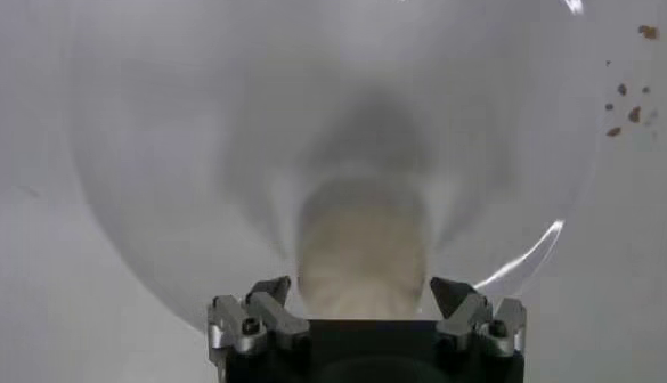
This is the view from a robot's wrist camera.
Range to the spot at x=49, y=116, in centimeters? 23.5 centimeters
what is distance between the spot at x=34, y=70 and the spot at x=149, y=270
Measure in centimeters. 14.1 centimeters
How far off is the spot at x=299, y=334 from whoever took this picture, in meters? 0.145 meters
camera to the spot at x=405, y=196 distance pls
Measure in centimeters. 24.8 centimeters
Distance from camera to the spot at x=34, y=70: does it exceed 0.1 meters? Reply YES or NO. YES
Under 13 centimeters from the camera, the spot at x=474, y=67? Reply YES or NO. NO
